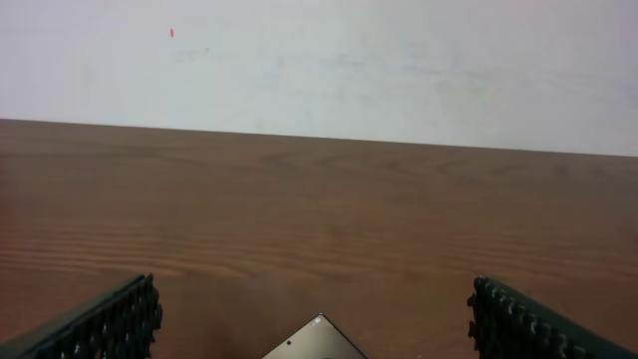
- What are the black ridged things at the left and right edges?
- the gripper's fingers
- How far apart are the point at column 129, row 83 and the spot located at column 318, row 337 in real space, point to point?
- 0.545 meters
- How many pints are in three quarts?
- There are six pints in three quarts.
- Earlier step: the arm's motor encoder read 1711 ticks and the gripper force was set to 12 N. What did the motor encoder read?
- 1711 ticks
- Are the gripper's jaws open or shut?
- open
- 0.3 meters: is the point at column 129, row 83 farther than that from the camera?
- yes
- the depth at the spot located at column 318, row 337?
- 0.259 meters
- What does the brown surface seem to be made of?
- wood
